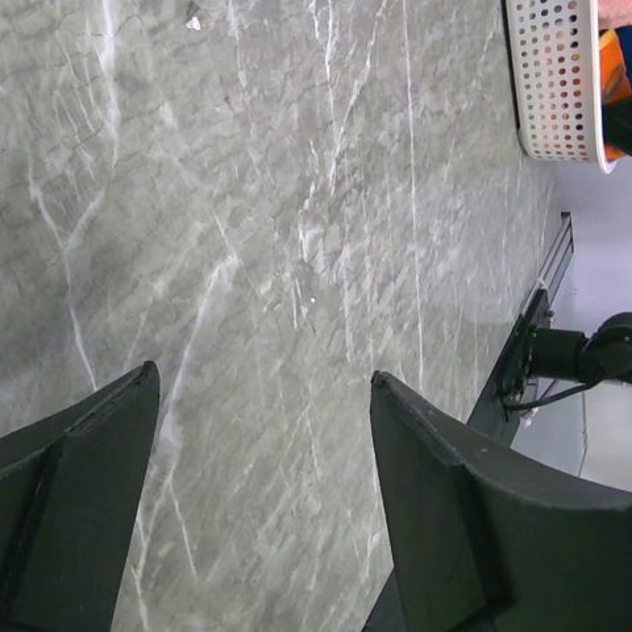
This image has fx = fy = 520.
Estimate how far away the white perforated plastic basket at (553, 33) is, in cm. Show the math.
True size ≈ 8.1 cm
Opposite edges: (517, 90), (599, 82)
Size in pixels = √((599 - 517)² + (90 - 82)²) = 82 px
Depth = focal length · true size / size in pixels = 520 · 8.1 / 82 = 51.4 cm
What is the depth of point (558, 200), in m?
0.759
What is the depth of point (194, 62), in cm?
23.2
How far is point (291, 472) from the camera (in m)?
0.309
